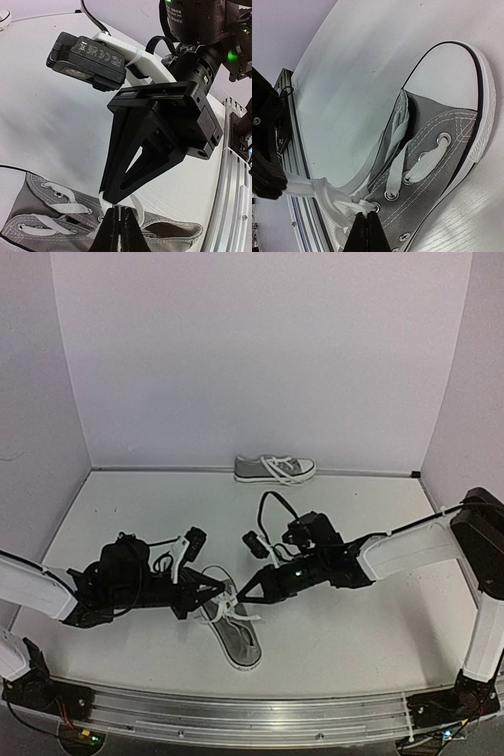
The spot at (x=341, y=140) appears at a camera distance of 10.2 inches.
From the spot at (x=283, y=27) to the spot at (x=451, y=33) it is 19.0 inches.
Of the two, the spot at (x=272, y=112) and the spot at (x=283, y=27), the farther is the spot at (x=283, y=27).
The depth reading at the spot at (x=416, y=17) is 8.1 inches.
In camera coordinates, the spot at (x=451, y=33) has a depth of 6.6 inches.
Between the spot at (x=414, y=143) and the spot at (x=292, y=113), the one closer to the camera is the spot at (x=414, y=143).
